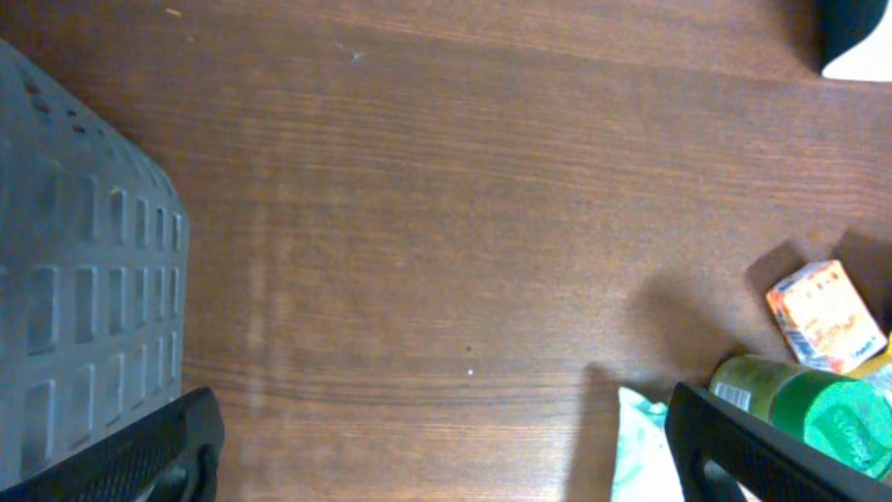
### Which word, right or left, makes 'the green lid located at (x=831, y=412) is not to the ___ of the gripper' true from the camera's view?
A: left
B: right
A

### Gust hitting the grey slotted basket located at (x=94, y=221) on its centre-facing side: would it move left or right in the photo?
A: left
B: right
A

